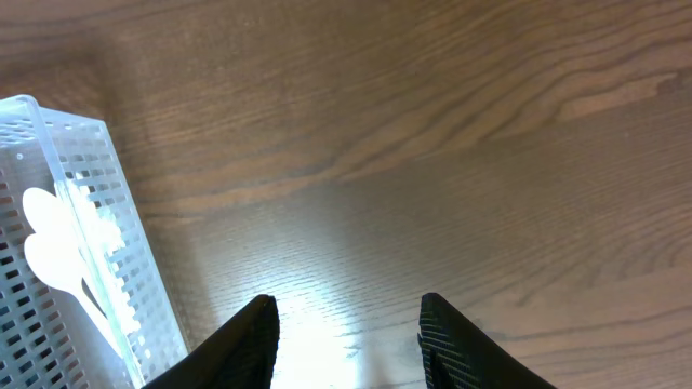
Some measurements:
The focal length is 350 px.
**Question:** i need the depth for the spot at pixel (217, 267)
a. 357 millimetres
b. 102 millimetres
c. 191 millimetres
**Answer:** a

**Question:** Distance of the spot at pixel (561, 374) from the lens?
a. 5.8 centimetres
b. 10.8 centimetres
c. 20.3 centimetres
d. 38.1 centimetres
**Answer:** d

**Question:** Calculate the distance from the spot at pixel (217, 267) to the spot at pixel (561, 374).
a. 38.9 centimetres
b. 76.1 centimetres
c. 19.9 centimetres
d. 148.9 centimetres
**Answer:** a

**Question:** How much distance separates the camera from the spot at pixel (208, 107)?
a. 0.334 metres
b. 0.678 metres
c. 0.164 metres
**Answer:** a

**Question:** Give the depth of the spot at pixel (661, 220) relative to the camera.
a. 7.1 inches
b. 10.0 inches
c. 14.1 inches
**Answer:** c

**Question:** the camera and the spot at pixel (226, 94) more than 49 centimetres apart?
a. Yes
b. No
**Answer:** b

